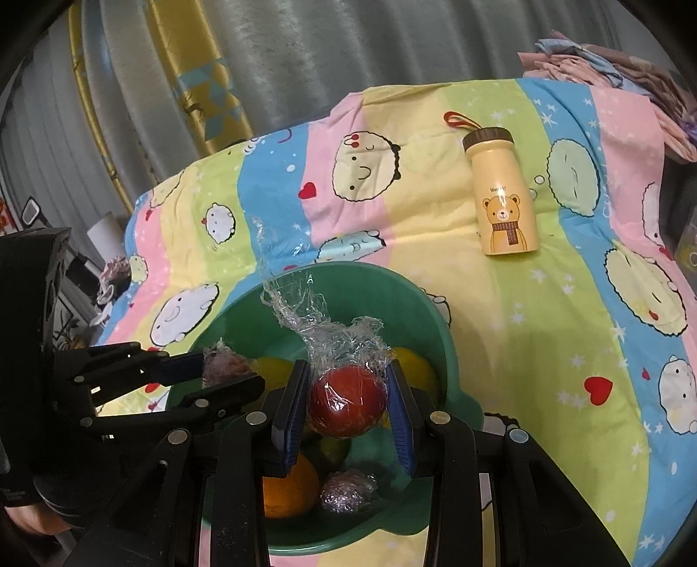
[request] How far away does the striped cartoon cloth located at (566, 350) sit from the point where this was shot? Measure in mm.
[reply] The striped cartoon cloth located at (566, 350) sits about 164 mm away.
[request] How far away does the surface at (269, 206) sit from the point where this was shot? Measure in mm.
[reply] The surface at (269, 206) sits about 387 mm away.
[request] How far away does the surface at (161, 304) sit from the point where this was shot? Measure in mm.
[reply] The surface at (161, 304) sits about 456 mm away.
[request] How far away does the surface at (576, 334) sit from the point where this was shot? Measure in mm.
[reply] The surface at (576, 334) sits about 169 mm away.
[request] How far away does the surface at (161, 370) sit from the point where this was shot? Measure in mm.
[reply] The surface at (161, 370) sits about 131 mm away.
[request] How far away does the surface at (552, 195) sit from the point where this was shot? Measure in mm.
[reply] The surface at (552, 195) sits about 254 mm away.
